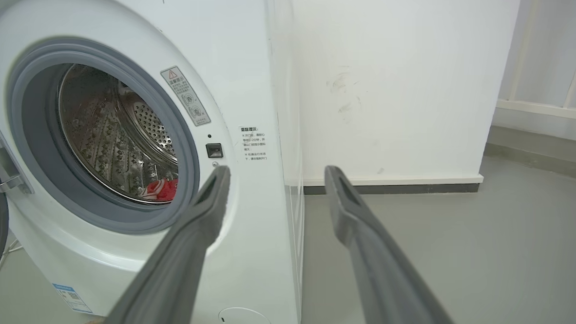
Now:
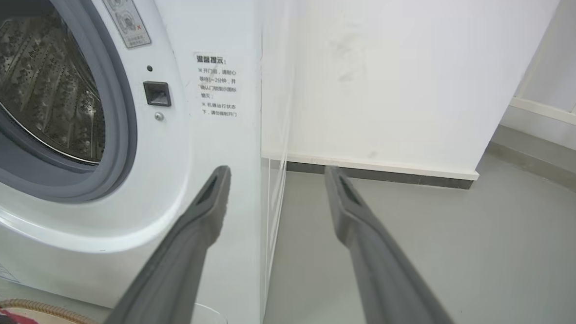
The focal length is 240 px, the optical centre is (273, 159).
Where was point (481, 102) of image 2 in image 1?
[468, 113]
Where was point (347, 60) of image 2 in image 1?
[343, 94]
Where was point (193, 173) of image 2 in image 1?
[240, 199]
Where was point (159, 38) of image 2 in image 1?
[216, 119]
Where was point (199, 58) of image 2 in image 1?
[242, 129]
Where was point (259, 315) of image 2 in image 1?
[296, 314]
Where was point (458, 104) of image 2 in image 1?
[448, 117]
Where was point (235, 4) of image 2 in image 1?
[261, 99]
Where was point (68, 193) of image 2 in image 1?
[145, 226]
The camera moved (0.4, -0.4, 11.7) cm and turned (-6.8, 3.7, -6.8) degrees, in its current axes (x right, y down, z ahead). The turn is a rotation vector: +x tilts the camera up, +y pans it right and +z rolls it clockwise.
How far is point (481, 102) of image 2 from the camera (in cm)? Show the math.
Same point in image 1: (468, 113)
Lens distortion: too large to triangulate
Estimated depth ≈ 71.0 cm
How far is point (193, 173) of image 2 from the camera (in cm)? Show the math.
Same point in image 1: (240, 199)
Lens distortion: small
With the camera's turn undone = (240, 199) rotated by (6.8, -3.7, 6.8) degrees = (222, 165)
Parallax in x = 222 − 193 = 29 px
Pixels from centre = 222 − 273 = -51 px
Depth = (focal length × move right − pixels from centre × move ahead) ÷ parallax = (240 × 0.4 − (-51) × 11.7) ÷ 29 = (96 − (-596.7)) ÷ 29 = 692.7 ÷ 29 = 23.9 cm
